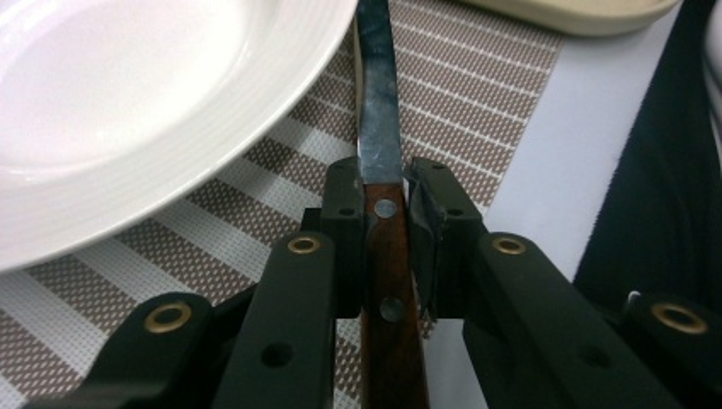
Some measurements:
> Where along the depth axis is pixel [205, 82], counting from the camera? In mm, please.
About 140 mm.
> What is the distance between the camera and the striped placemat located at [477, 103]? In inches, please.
About 5.4 in.
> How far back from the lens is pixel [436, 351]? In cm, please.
About 10.2 cm.
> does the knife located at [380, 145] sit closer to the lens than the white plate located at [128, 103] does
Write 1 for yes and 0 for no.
1
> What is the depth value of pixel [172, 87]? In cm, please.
About 14.0 cm.
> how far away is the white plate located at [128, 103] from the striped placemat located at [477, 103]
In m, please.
About 0.131 m.
